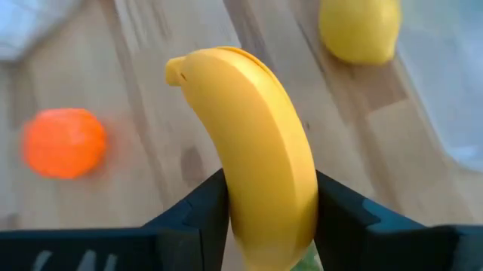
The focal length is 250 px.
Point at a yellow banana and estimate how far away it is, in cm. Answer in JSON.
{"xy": [235, 95], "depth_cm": 8.0}
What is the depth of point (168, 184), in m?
0.183
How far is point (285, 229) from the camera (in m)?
0.081
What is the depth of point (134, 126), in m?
0.195
